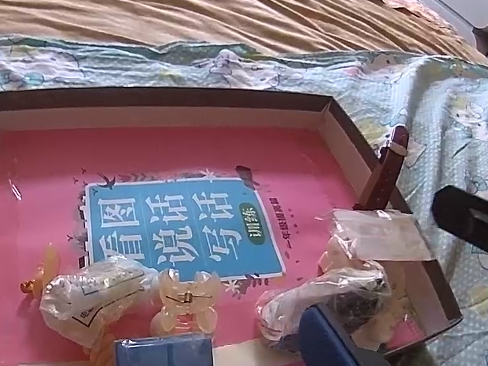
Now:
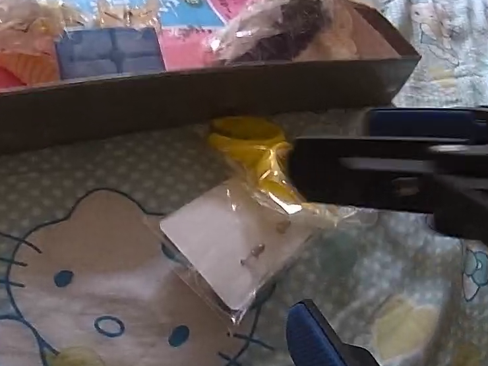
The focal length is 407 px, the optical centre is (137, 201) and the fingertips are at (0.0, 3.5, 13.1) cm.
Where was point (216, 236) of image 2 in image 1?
out of view
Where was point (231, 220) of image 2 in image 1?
out of view
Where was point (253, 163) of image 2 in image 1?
out of view
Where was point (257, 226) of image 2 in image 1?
out of view
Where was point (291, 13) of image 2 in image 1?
[345, 307]
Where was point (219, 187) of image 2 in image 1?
out of view
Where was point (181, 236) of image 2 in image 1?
out of view
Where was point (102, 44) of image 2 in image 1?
[159, 363]
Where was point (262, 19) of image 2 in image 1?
[317, 298]
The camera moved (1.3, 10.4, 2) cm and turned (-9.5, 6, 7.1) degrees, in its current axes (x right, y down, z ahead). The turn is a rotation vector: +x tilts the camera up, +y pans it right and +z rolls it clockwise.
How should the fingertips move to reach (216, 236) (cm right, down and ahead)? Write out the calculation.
Same point in image 1: out of view, so can't triangulate
Depth ≈ 13.9 cm
Right of the camera = (x - centre x) * depth / focal length = (216 - 137) * 13.9 / 407 = 2.7 cm
Down from the camera = (y - centre y) * depth / focal length = (236 - 201) * 13.9 / 407 = 1.2 cm
Offset = (right, down, depth) - fingertips = (2.7, 1.2, 13.9) - (0.0, 3.5, 13.1) = (2.7, -2.3, 0.8) cm
Would the fingertips close on that exact spot? no
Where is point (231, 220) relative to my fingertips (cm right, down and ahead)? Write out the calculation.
Same point in image 1: out of view, so can't triangulate
Depth ≈ 14.5 cm
Right of the camera = (x - centre x) * depth / focal length = (231 - 137) * 14.5 / 407 = 3.3 cm
Down from the camera = (y - centre y) * depth / focal length = (220 - 201) * 14.5 / 407 = 0.7 cm
Offset = (right, down, depth) - fingertips = (3.3, 0.7, 14.5) - (0.0, 3.5, 13.1) = (3.3, -2.8, 1.4) cm
Would the fingertips close on that exact spot? no
